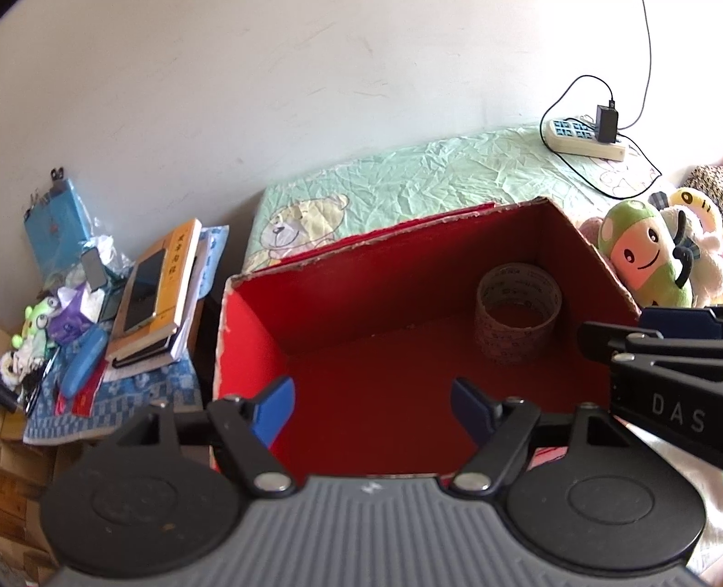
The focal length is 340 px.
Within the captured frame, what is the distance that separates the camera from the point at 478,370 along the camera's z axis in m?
0.303

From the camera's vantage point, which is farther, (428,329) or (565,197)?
(565,197)

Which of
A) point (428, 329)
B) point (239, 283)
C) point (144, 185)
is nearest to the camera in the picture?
point (239, 283)

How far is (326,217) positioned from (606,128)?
1.730 ft

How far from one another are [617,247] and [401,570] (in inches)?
12.71

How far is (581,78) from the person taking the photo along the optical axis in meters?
0.506

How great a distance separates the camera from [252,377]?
0.269 metres

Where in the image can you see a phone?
(143, 289)

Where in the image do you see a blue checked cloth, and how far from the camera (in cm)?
(135,384), 41.7 cm

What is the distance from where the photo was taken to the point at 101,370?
453 mm

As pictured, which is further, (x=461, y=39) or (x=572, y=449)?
(x=461, y=39)

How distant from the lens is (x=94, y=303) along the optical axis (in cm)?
56.9

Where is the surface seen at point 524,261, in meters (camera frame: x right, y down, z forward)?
(0.161, -0.032, 0.310)

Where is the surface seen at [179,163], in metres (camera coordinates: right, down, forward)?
(-0.371, -0.264, 0.586)

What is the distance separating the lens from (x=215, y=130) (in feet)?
1.814

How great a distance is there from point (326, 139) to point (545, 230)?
0.470 metres

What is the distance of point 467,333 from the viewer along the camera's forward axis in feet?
1.102

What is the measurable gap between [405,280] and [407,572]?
0.906 ft

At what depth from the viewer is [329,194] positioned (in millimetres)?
576
